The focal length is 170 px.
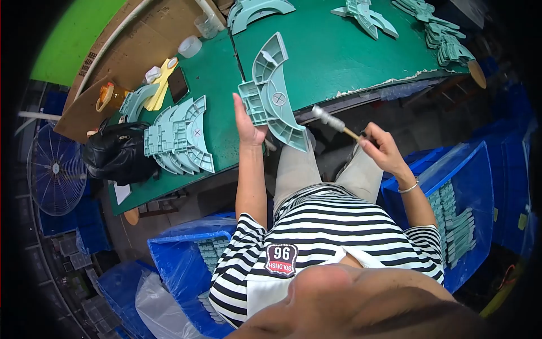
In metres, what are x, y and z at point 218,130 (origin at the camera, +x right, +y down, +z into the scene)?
(-0.183, -0.129, 0.509)

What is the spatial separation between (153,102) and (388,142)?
83.3 cm

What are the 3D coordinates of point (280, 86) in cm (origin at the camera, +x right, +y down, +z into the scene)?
(0.5, -16.5, 30.6)

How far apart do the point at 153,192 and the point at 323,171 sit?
101.1cm

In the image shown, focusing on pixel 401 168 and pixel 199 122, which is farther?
pixel 199 122

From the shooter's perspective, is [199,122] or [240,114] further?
[199,122]

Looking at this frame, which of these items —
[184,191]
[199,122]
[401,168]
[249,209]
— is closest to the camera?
[401,168]

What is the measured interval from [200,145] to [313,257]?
1.422 feet

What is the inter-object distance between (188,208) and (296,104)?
1396 millimetres

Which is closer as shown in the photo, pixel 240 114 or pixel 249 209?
pixel 240 114

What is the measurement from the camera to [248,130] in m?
0.359

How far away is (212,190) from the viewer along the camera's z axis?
1.371m

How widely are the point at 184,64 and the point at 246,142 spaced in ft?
1.712

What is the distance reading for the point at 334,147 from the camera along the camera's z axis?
1161 millimetres

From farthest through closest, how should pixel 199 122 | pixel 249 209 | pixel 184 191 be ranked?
pixel 184 191
pixel 199 122
pixel 249 209

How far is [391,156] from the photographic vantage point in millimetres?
285

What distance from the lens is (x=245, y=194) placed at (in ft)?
1.335

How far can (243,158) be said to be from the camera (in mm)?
393

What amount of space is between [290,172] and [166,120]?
495 mm

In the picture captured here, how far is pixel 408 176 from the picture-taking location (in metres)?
0.291

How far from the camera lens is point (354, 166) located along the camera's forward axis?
0.642 m

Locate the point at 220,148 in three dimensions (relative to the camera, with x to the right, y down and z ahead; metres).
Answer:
(-0.172, -0.073, 0.507)

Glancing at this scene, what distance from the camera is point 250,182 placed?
405mm
